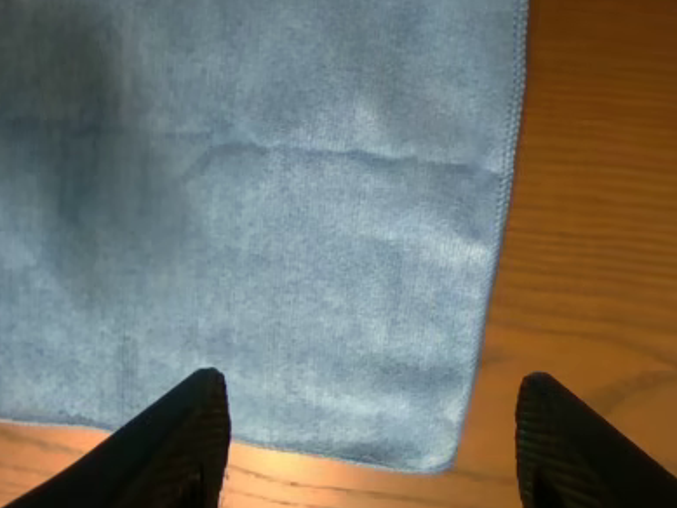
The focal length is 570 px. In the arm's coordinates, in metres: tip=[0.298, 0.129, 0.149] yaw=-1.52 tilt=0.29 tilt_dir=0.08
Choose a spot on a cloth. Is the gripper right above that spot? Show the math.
Cloth: pixel (171, 94)
Spot straight below the gripper: (374, 237)
Offset right in the image ≈ -0.089 m
Offset up in the image ≈ 0.063 m
Image right, in the arm's axes = (cos(yaw), sin(yaw)) = (cos(-1.52), sin(-1.52)) = (0.051, -0.999)
Image up, in the arm's axes = (-sin(yaw), cos(yaw)) = (0.999, 0.051)
Move = offset right × image right + offset up × image up = -0.089 × (0.051, -0.999) + 0.063 × (0.999, 0.051) = (0.058, 0.092) m
Goal = tip + move = (0.298, 0.129) + (0.058, 0.092) = (0.356, 0.221) m
Distance to move = √(0.058² + 0.092²) = 0.109 m
Lined up (within 0.02 m)? 0.109 ≥ 0.02, so no
